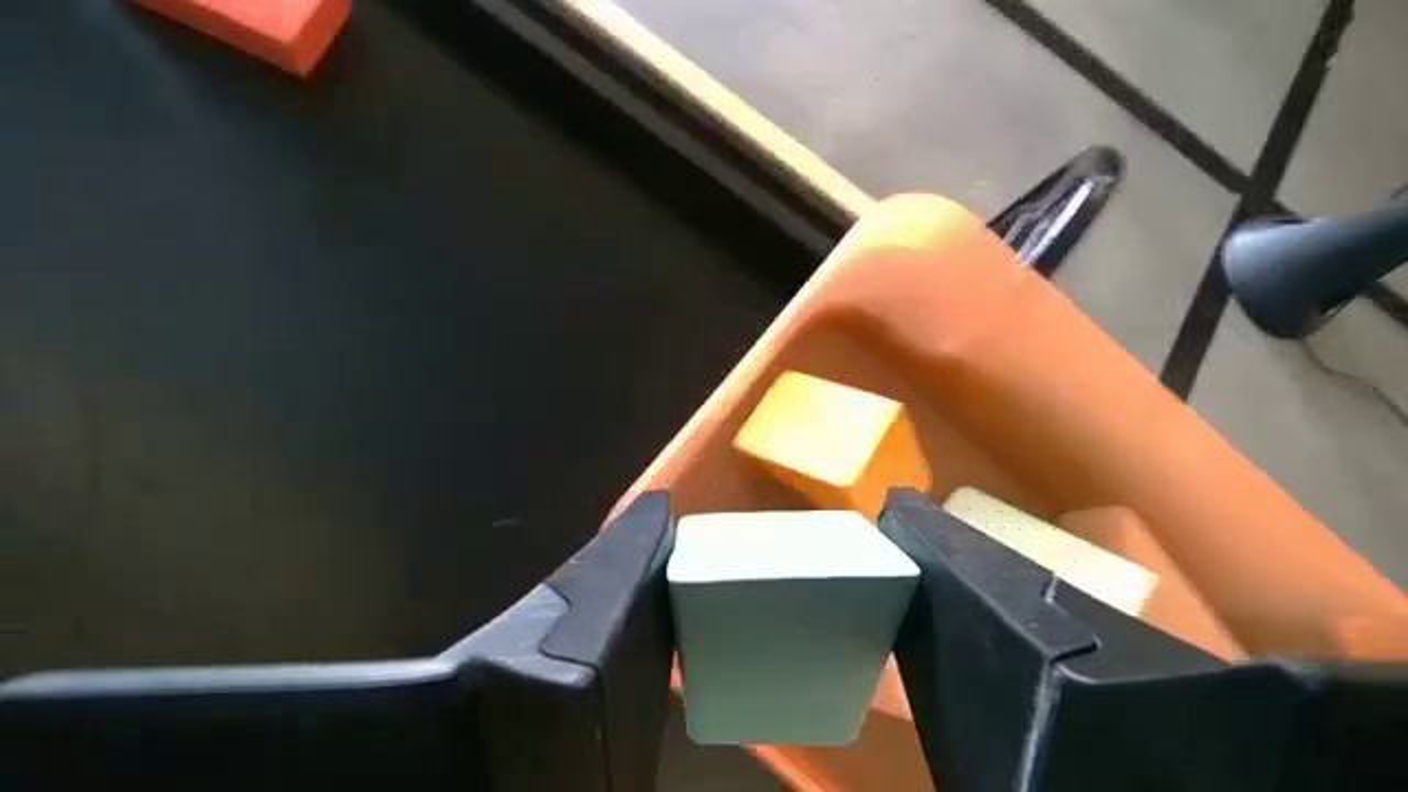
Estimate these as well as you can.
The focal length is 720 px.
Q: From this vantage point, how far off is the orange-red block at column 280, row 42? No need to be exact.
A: 20 cm
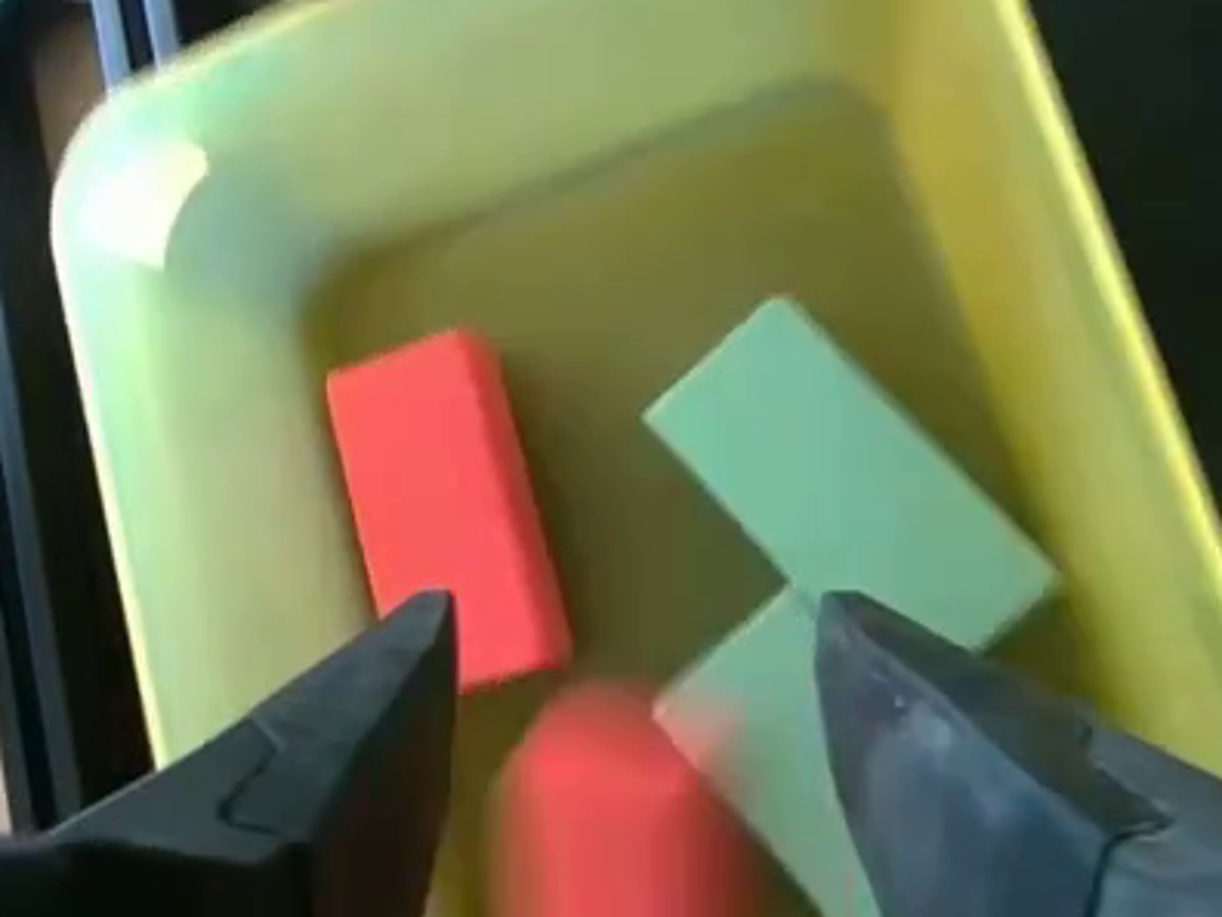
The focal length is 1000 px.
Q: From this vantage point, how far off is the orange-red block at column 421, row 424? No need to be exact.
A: 17 cm
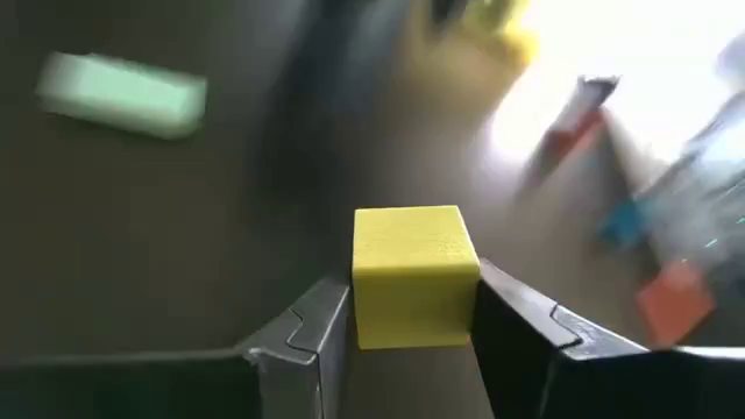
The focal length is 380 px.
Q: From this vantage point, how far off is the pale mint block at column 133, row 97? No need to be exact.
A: 20 cm
